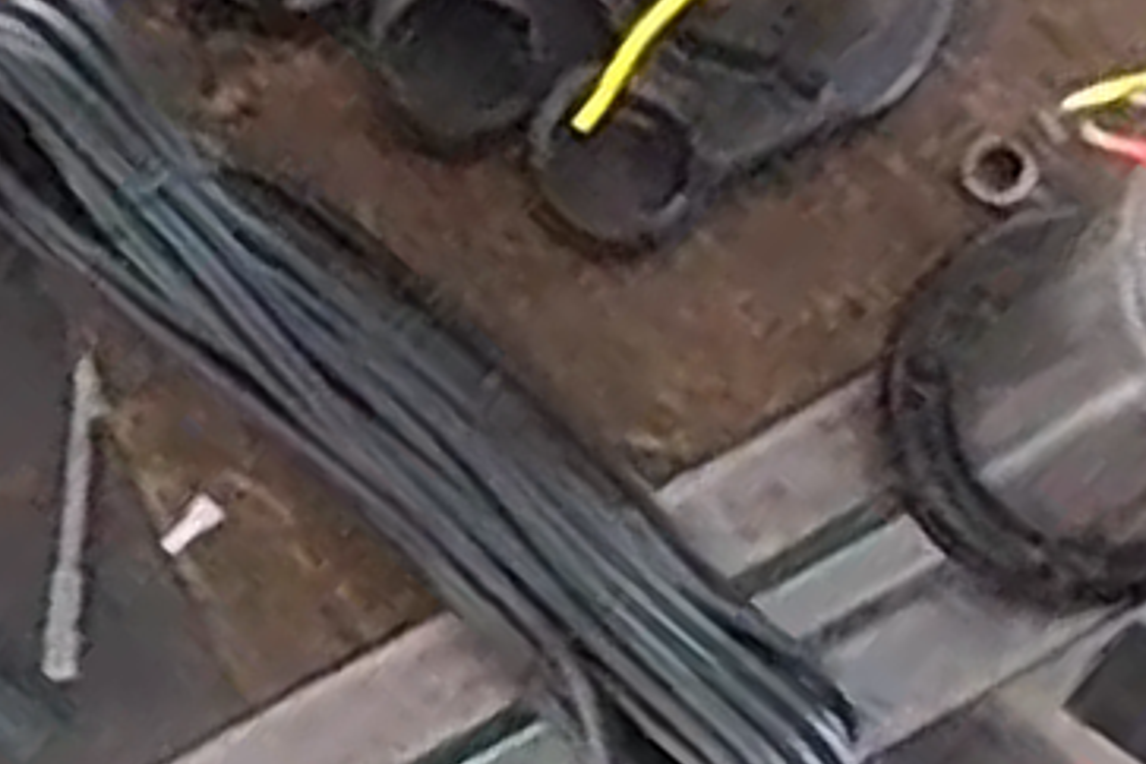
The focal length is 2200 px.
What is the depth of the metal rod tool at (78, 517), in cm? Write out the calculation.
Edges: (90, 352), (57, 684)
Actual size across the view ≈ 10.1 cm
Size in the image = √((90 − 57)² + (684 − 352)²) = 334 px
Distance = focal length × actual size / size in the image = 2200 × 10.1 / 334 = 66.5 cm
